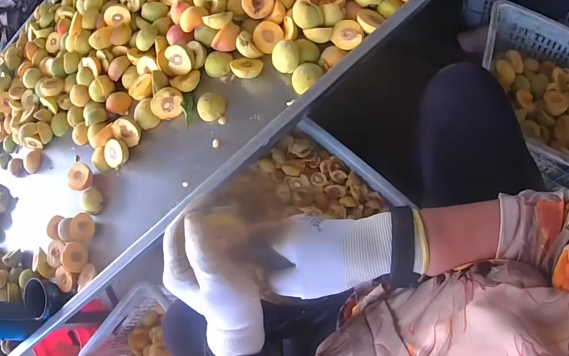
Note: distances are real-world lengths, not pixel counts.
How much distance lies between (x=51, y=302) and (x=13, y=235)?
1.043 ft

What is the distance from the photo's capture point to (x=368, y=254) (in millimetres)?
298

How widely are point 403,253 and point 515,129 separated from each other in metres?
0.298

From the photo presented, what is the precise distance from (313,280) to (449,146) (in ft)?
0.979

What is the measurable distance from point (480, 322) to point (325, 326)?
0.279 m

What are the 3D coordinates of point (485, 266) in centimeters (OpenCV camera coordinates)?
(17.3, 7.6, 25.8)

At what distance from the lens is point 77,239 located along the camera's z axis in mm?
638

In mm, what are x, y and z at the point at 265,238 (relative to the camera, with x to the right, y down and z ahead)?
(-17, 57, 328)

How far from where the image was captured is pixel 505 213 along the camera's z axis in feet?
0.897

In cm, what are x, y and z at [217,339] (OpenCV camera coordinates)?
(-6.2, 16.0, 31.5)

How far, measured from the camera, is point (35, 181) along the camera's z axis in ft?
2.488

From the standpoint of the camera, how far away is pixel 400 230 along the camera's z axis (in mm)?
295

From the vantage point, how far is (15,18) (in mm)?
977

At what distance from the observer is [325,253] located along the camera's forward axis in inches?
11.83

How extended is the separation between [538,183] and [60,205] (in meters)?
0.952

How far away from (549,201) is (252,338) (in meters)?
0.310

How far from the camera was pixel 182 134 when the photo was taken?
65.9cm

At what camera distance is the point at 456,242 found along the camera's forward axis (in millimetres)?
282
